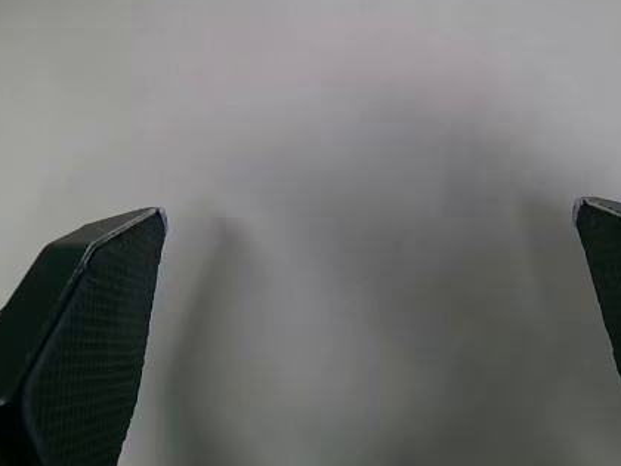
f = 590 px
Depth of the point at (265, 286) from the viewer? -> About 11.7 cm.
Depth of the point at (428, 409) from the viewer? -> About 10.5 cm.
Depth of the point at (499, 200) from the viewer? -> About 12.3 cm.
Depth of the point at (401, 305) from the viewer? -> About 11.6 cm.
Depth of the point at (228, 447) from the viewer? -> About 10.4 cm.
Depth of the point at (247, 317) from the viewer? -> About 11.5 cm.
